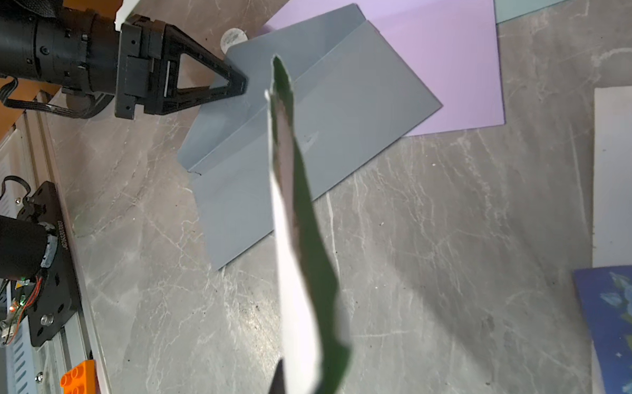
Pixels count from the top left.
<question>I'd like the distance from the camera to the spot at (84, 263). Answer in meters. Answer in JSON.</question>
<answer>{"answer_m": 0.389}</answer>
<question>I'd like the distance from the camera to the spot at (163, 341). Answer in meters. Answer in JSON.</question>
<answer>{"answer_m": 0.310}</answer>
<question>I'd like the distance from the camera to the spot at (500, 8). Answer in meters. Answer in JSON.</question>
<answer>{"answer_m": 0.263}</answer>
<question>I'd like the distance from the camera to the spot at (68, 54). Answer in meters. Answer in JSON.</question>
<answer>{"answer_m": 0.249}</answer>
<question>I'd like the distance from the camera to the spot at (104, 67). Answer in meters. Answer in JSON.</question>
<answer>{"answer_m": 0.261}</answer>
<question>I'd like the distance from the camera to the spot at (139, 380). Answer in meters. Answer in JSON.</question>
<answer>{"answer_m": 0.310}</answer>
